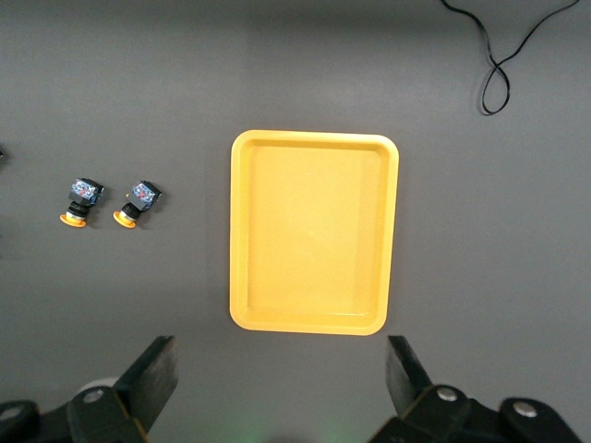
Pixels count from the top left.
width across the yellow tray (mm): 262
